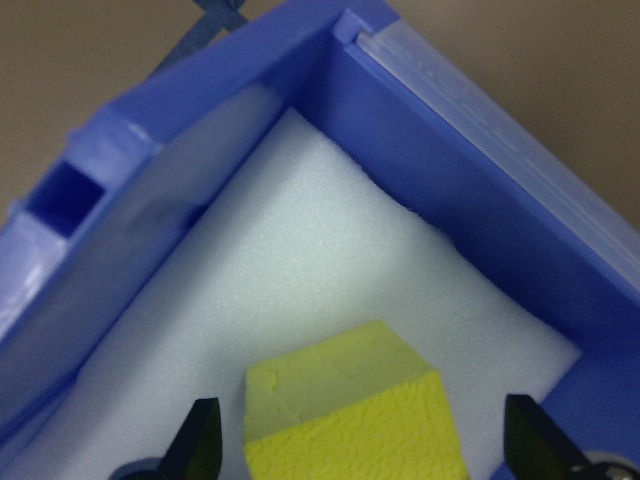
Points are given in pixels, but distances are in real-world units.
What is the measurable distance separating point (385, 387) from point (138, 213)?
83 mm

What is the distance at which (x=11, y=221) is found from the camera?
0.240 ft

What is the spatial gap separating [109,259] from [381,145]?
10.8 cm

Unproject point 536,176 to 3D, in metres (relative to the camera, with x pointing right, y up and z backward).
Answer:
(0.074, 0.022, -0.161)

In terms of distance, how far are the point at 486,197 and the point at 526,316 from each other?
0.220 ft

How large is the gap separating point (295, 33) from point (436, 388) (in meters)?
0.106

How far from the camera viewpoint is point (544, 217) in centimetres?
16.2

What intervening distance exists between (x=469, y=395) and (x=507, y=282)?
2.03 inches

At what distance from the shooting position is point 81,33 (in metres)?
0.200

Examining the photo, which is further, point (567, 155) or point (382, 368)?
point (567, 155)

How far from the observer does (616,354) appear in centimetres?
19.4

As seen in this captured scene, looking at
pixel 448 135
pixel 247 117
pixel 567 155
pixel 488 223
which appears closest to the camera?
pixel 247 117

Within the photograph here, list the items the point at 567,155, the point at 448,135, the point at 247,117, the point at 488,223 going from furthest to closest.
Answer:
1. the point at 567,155
2. the point at 488,223
3. the point at 448,135
4. the point at 247,117

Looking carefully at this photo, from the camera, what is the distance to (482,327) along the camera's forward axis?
19.8cm

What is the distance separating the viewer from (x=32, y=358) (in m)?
0.104

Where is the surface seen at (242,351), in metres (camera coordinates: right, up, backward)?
(-0.032, -0.044, -0.183)

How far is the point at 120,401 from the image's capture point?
0.580 ft

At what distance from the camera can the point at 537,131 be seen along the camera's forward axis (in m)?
0.234

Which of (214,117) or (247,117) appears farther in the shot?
(247,117)

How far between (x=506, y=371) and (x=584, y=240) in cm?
6.9

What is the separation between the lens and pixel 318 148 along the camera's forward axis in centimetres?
18.3

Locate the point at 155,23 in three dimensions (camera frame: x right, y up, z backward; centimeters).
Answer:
(-7.4, 9.5, -20.3)

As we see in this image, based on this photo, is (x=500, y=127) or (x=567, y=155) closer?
(x=500, y=127)
